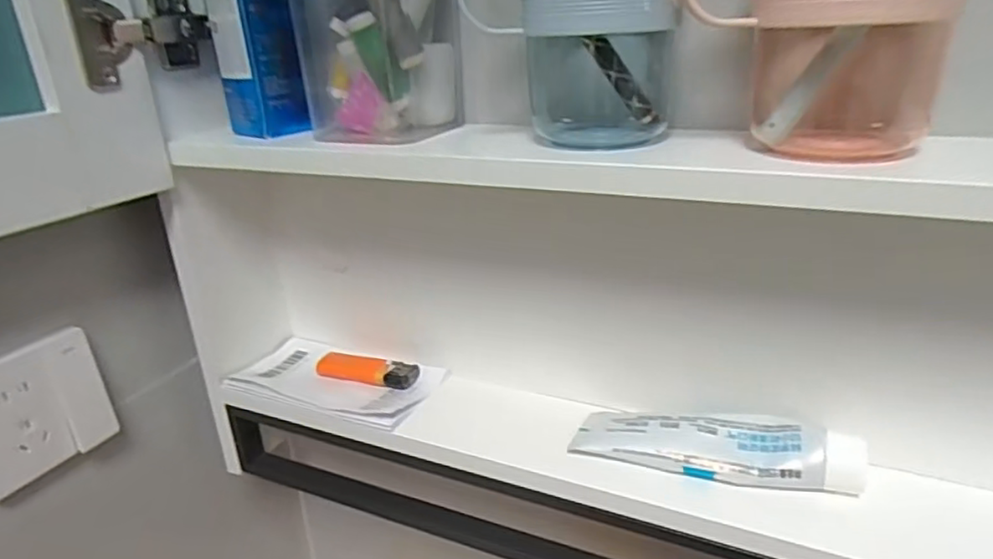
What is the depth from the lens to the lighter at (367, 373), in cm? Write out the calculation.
Edge pixels: (317, 362), (417, 379)
Physical span parallel to the image plane: about 8.0 cm
Apparent span = sqrt((417 - 317)^2 + (379 - 362)^2) = 101 px
Focal length: about 650 px
Depth = focal length * physical span / apparent span = 650 * 8.0 / 101 = 51.5 cm
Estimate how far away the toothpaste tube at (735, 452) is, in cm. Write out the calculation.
Edge pixels: (572, 436), (867, 459)
Physical span parallel to the image plane: about 17.9 cm
Apparent span = sqrt((867 - 572)^2 + (459 - 436)^2) = 296 px
Depth = focal length * physical span / apparent span = 650 * 17.9 / 296 = 39.3 cm
